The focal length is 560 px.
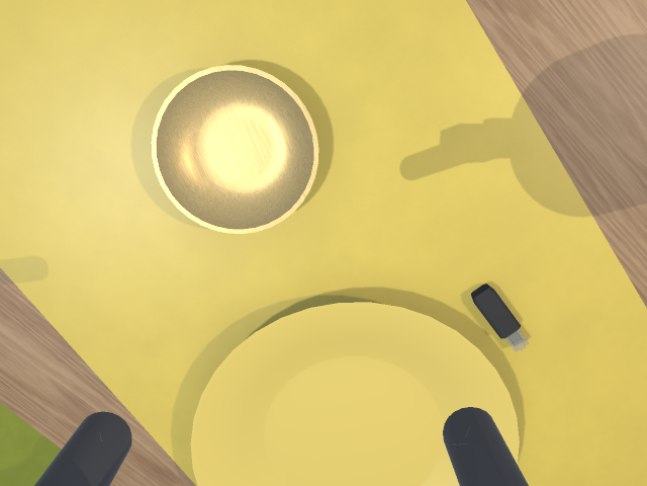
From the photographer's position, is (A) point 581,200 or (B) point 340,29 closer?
(B) point 340,29

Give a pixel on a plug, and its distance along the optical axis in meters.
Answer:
(498, 316), 0.390 meters

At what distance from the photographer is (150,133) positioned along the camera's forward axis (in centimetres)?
36.9

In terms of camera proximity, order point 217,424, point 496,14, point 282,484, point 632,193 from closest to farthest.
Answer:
point 496,14 < point 632,193 < point 217,424 < point 282,484

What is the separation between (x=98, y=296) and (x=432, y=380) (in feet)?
0.815

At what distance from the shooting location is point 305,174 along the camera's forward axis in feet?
1.176

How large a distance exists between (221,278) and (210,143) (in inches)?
3.76

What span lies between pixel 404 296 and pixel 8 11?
0.317m

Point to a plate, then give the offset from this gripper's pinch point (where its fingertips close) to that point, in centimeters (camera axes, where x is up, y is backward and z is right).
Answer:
(344,401), offset (-7.0, -27.6, 2.5)

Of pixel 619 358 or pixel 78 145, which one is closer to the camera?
pixel 78 145

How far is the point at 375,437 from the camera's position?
42.5cm

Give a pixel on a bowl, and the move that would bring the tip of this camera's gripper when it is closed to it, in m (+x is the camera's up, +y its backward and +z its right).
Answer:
(235, 149), offset (0.110, -0.226, -0.049)

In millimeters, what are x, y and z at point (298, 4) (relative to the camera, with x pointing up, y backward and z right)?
(148, -347, -15)

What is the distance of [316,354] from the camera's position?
40.4 centimetres

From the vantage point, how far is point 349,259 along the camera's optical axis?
392mm

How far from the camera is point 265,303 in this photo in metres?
0.401

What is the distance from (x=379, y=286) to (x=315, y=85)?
14.4cm

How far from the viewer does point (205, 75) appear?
337 millimetres

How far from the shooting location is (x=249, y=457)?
425 mm

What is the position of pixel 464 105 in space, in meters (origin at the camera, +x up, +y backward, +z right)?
(0.089, -0.363, 0.092)
